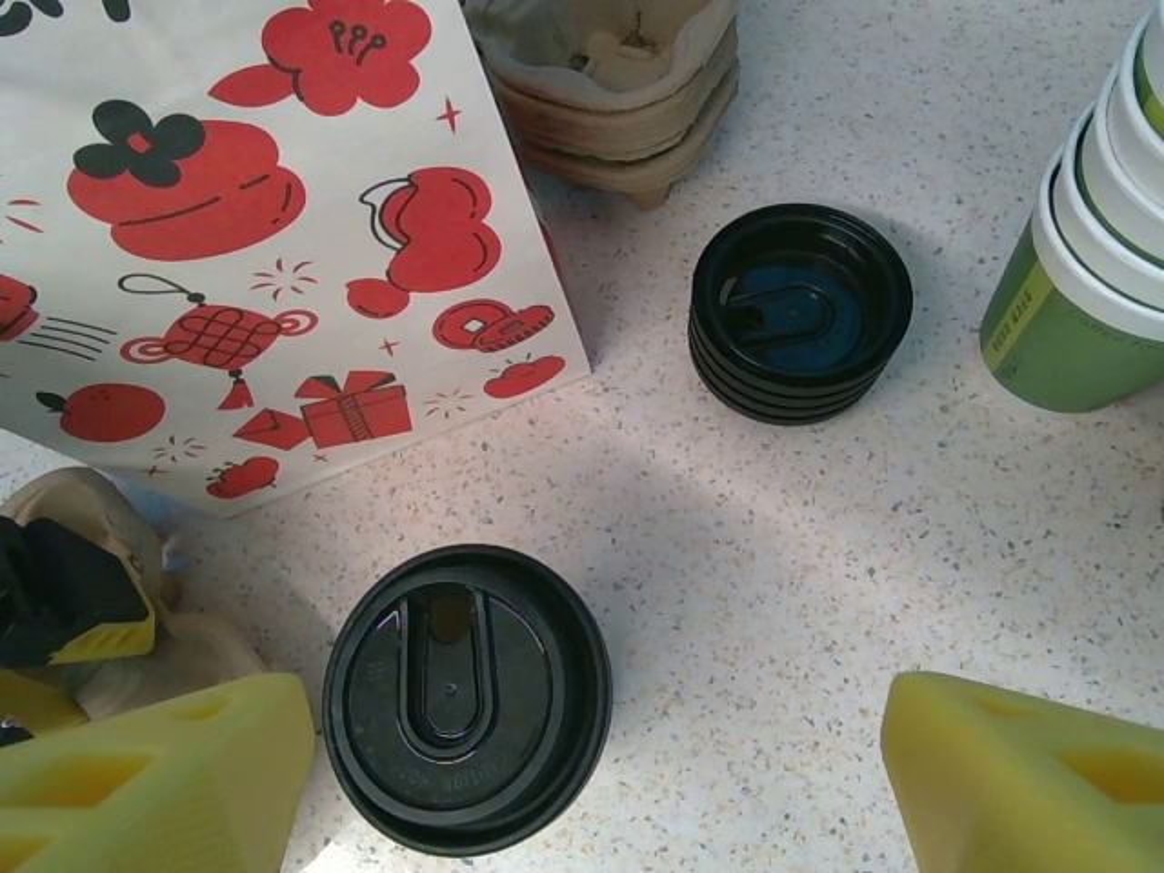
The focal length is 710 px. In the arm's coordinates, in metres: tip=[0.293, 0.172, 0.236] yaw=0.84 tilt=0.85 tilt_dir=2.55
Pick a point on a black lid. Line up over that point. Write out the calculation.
Black lid: at (466, 686)
Spot straight below the gripper: (678, 721)
Gap right in the picture ≈ -0.055 m
Gap up in the picture ≈ 0.010 m
Picture right, in the arm's axes = (cos(yaw), sin(yaw)) = (cos(0.84), sin(0.84)) = (0.667, 0.745)
Picture up, in the arm's axes = (-sin(yaw), cos(yaw)) = (-0.745, 0.667)
Move = gap right × picture right + gap up × picture up = -0.055 × (0.667, 0.745) + 0.010 × (-0.745, 0.667) = (-0.044, -0.034) m
Goal = tip + move = (0.293, 0.172) + (-0.044, -0.034) = (0.249, 0.138) m
Distance to move = √((-0.044)² + (-0.034)²) = 0.056 m
Lined up to begin with (within 0.02 m)? 0.056 ≥ 0.02, so no
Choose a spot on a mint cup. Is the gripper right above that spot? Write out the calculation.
Mint cup: at (1073, 346)
Spot straight below the gripper: (678, 721)
Gap right in the picture ≈ 0.152 m
Gap up in the picture ≈ 0.123 m
Picture right, in the arm's axes = (cos(yaw), sin(yaw)) = (cos(0.84), sin(0.84)) = (0.667, 0.745)
Picture up, in the arm's axes = (-sin(yaw), cos(yaw)) = (-0.745, 0.667)
Move = gap right × picture right + gap up × picture up = 0.152 × (0.667, 0.745) + 0.123 × (-0.745, 0.667) = (0.010, 0.195) m
Goal = tip + move = (0.293, 0.172) + (0.010, 0.195) = (0.303, 0.367) m
Distance to move = √(0.010² + 0.195²) = 0.195 m
Lined up (within 0.02 m)? 0.195 ≥ 0.02, so no
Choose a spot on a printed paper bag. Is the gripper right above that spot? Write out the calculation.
Printed paper bag: at (277, 268)
Spot straight below the gripper: (678, 721)
Gap right in the picture ≈ -0.116 m
Gap up in the picture ≈ 0.139 m
Picture right, in the arm's axes = (cos(yaw), sin(yaw)) = (cos(0.84), sin(0.84)) = (0.667, 0.745)
Picture up, in the arm's axes = (-sin(yaw), cos(yaw)) = (-0.745, 0.667)
Move = gap right × picture right + gap up × picture up = -0.116 × (0.667, 0.745) + 0.139 × (-0.745, 0.667) = (-0.181, 0.006) m
Goal = tip + move = (0.293, 0.172) + (-0.181, 0.006) = (0.112, 0.178) m
Distance to move = √((-0.181)² + 0.006²) = 0.181 m
Lined up (within 0.02 m)? 0.181 ≥ 0.02, so no
